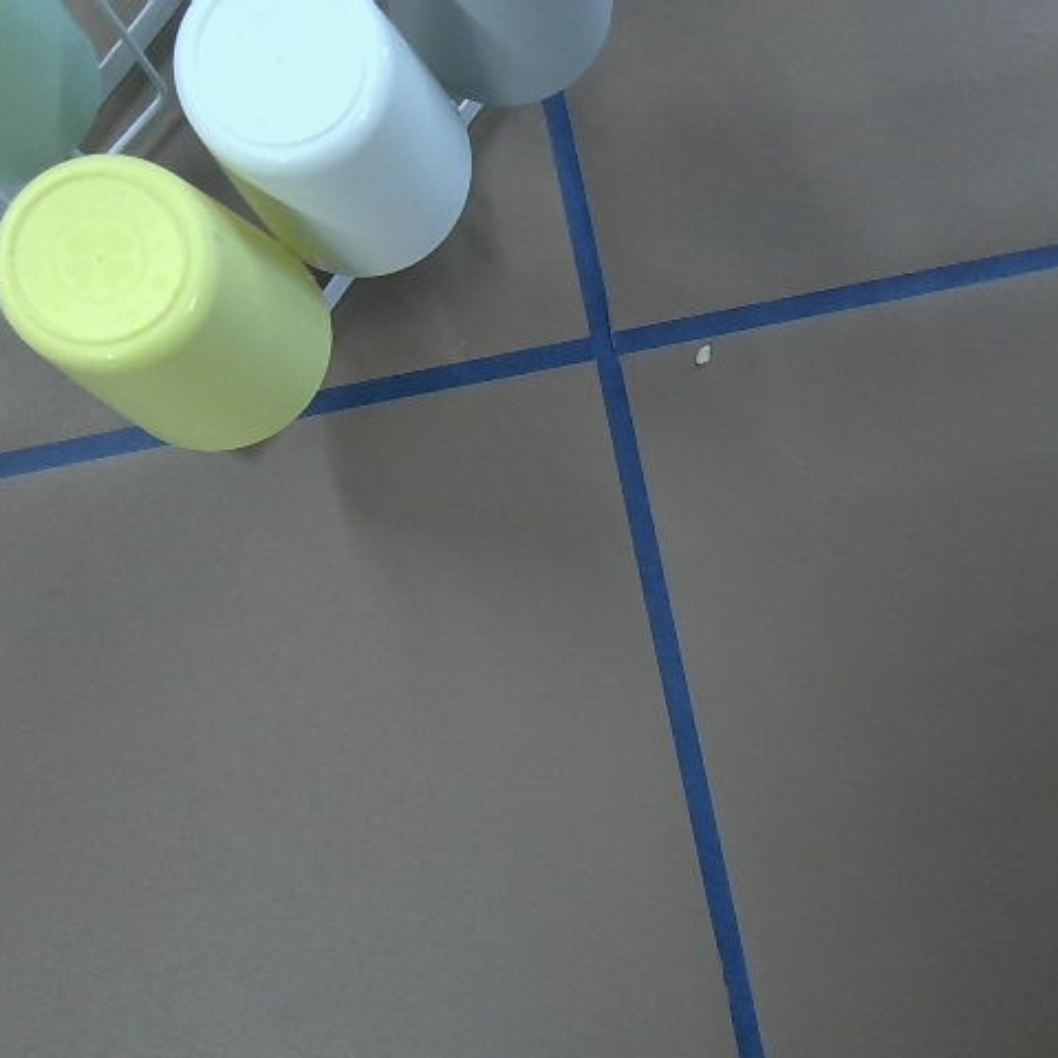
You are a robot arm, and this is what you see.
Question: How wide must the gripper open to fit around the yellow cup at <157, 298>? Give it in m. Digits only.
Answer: 0.061

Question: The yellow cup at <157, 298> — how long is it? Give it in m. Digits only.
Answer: 0.097

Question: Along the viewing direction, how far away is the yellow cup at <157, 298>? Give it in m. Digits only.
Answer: 0.258

